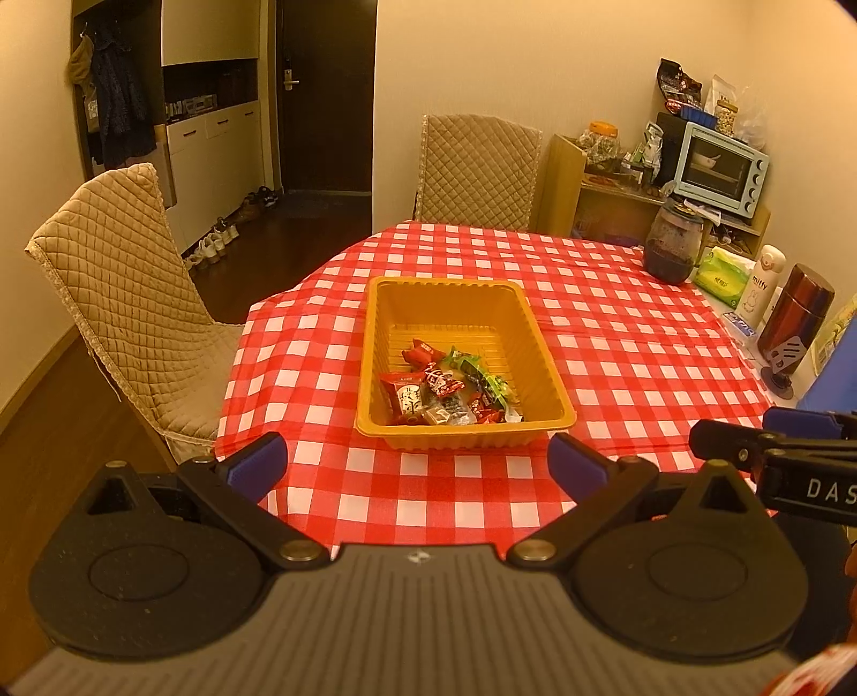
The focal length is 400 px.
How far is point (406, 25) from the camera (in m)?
1.220
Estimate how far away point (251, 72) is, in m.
2.468
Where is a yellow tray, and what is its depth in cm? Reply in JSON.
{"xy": [483, 317], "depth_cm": 58.8}
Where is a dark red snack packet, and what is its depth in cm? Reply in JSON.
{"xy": [400, 385], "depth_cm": 43.3}
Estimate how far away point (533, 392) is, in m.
0.451
